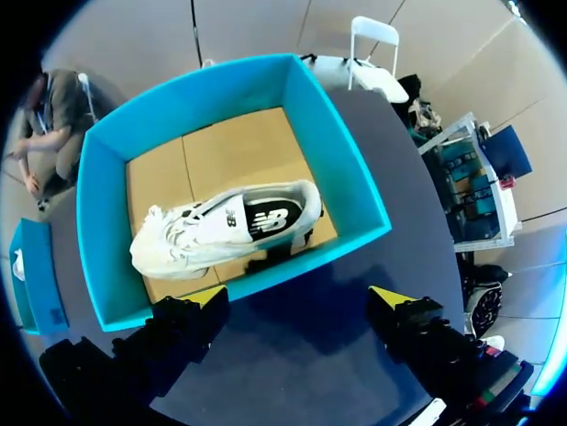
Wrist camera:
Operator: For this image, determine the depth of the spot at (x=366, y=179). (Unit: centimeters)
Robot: 19.7 cm.
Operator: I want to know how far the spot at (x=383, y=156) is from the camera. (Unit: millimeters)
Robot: Roughly 376 mm.
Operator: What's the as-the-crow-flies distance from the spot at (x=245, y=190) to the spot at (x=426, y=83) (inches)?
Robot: Looks like 94.6 in.
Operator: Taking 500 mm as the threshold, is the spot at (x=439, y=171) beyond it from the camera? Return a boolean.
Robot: True
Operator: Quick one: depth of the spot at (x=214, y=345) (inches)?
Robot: It's about 10.2 in away.
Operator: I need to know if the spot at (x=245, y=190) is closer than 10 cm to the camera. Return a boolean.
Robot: False
